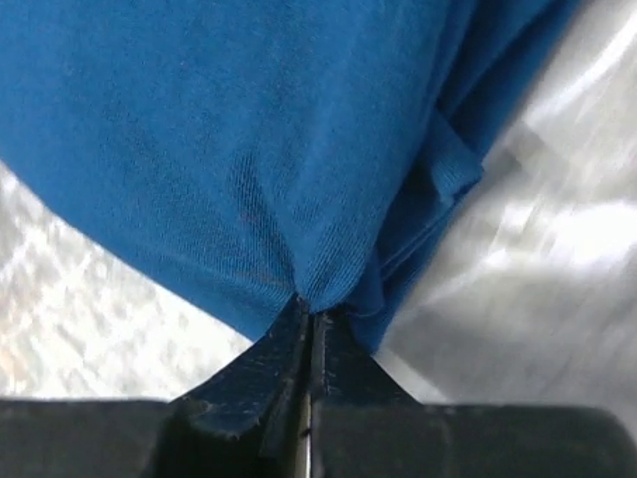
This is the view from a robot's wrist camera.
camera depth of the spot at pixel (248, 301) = 15.3 cm.
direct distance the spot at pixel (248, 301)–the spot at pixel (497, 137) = 8.0 cm.
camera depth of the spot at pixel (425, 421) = 3.3 cm.
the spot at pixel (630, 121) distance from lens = 9.5 cm.
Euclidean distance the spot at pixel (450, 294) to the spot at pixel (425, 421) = 10.1 cm.
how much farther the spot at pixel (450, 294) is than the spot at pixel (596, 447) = 9.9 cm.
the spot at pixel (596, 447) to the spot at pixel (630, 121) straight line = 8.1 cm.
